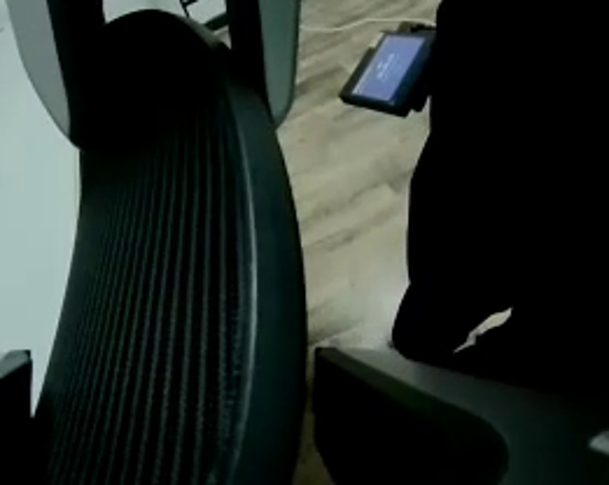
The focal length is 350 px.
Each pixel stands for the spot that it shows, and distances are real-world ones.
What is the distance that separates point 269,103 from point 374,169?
1302 millimetres

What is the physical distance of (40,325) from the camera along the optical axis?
16.94 inches

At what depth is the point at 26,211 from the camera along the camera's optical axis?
20.89 inches

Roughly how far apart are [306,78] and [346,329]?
1177mm

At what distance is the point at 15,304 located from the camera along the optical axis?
0.45m

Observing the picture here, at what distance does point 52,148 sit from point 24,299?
0.36 metres

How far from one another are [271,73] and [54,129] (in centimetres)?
76.1

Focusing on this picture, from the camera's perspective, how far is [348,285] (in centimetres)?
121.0

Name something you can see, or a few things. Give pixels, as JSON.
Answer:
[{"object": "mesh backrest", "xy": [164, 297]}]

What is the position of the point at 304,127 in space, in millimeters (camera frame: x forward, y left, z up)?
(1515, -16, 497)

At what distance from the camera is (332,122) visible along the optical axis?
1508mm

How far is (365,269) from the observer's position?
1.23 m

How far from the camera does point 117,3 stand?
55.95 inches

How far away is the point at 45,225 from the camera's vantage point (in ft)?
1.67

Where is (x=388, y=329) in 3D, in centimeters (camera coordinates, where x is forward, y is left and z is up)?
(113.6, -26.0, -26.6)
